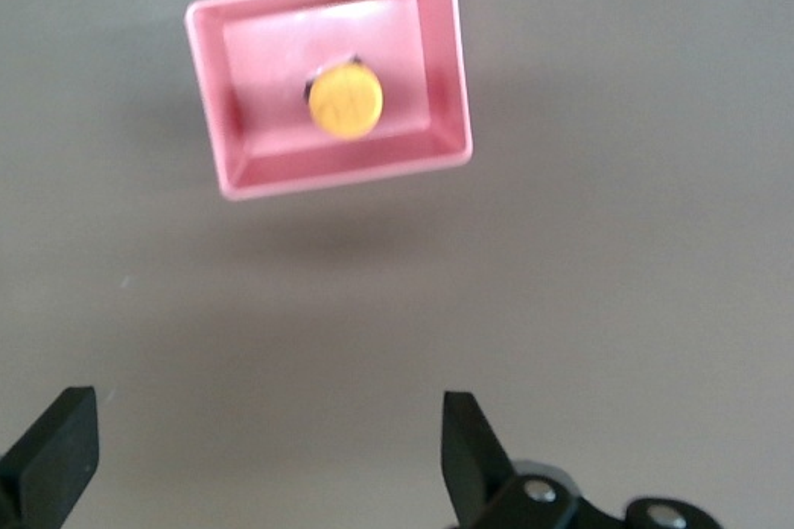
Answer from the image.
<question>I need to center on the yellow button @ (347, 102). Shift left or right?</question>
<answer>right</answer>
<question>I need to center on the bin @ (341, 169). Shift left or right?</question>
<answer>right</answer>
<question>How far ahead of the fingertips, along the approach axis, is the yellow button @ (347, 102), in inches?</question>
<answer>6.3in</answer>
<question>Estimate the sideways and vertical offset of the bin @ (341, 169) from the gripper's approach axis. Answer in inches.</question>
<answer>right: 1.1in, then up: 2.0in</answer>
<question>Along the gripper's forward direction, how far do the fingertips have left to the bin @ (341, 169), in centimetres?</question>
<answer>19.1cm</answer>
